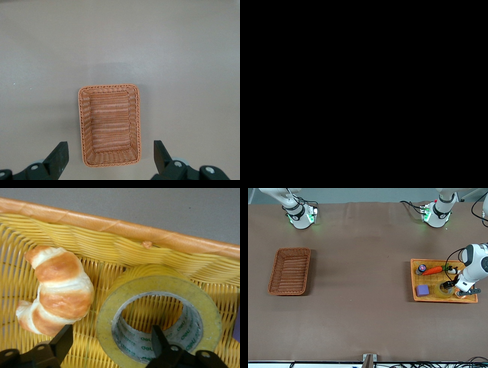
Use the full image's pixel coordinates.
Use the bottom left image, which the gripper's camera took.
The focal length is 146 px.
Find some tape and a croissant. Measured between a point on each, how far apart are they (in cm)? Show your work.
Tape: pixel (161, 284), depth ≈ 12.1 cm
Croissant: pixel (60, 289), depth ≈ 13.6 cm
Gap in the image plane ≈ 9.1 cm
Depth gap = 13.6 − 12.1 = 1.5 cm
Distance = √(gap in the image plane² + depth gap²) = √(9.1² + 1.5²) = 9.2 cm
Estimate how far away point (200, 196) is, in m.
0.172
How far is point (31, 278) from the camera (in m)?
0.177
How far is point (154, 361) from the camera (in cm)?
8.6
